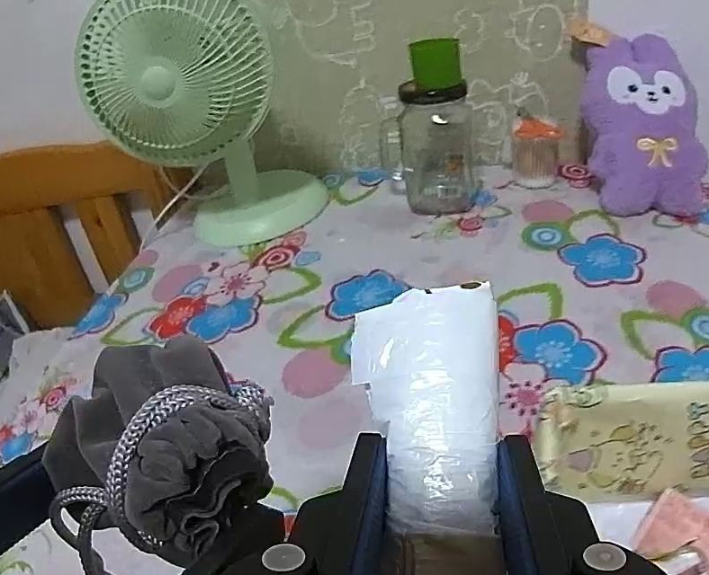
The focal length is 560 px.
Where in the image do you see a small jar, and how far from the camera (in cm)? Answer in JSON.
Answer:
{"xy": [535, 152], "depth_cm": 58.9}

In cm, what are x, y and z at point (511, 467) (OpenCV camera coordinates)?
(3.0, 3.5, 10.0)

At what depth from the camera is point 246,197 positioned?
2.154 ft

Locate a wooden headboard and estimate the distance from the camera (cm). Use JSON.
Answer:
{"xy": [4, 210], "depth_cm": 87.5}

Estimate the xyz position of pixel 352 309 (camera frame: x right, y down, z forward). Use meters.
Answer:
(-0.002, 0.019, 0.481)

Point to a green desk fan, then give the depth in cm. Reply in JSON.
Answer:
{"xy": [184, 93], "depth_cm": 48.6}

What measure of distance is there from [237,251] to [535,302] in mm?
331

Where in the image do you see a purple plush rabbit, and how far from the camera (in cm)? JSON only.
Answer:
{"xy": [648, 138], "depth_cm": 50.2}

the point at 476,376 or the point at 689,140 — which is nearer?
the point at 476,376

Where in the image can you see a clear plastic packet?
(436, 390)

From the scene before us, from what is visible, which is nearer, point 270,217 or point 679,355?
point 679,355

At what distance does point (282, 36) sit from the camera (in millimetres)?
658

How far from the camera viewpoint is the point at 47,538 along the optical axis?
32.5 cm

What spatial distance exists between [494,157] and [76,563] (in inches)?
25.17

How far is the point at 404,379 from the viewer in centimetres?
11.9

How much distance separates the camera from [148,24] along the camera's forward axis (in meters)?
0.450

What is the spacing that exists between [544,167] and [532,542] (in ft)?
1.936

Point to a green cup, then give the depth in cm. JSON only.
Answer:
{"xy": [435, 65], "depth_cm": 51.6}

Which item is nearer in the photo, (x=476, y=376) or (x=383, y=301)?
(x=476, y=376)

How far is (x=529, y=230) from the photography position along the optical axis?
54.0 cm

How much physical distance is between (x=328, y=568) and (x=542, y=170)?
1.983 ft

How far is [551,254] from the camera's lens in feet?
1.636

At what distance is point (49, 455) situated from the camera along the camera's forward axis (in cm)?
12.4
